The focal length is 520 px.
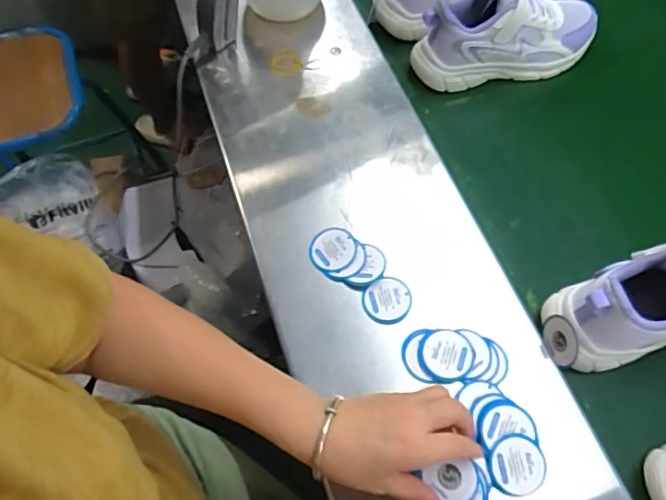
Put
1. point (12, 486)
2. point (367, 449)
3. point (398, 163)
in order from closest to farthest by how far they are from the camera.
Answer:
1. point (12, 486)
2. point (367, 449)
3. point (398, 163)

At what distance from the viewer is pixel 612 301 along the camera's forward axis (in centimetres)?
42.8

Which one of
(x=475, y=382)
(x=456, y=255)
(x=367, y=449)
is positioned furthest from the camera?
(x=456, y=255)

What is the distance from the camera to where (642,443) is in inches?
18.96

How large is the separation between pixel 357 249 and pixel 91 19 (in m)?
1.385

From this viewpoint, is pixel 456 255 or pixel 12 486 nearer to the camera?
pixel 12 486

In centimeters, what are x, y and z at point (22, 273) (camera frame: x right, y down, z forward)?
(-18.1, 1.4, 30.5)

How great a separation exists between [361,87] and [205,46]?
209mm

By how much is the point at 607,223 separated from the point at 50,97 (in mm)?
935

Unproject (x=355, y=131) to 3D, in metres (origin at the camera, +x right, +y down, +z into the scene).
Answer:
(0.027, -0.142, 0.627)

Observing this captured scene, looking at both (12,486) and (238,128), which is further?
(238,128)

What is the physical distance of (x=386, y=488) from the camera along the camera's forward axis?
393 millimetres

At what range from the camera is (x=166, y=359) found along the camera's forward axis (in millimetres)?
400

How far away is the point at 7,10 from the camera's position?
148.6cm

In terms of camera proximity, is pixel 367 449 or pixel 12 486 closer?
pixel 12 486

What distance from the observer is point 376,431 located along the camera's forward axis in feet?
1.279

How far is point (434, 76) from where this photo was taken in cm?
66.9

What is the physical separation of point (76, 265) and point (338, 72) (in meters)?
0.443

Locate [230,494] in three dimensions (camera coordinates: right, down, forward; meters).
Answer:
(-0.111, 0.263, 0.562)

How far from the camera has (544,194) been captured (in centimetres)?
60.5

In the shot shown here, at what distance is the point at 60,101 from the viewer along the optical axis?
957 millimetres

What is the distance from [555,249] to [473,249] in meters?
0.095

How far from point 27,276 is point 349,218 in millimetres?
329
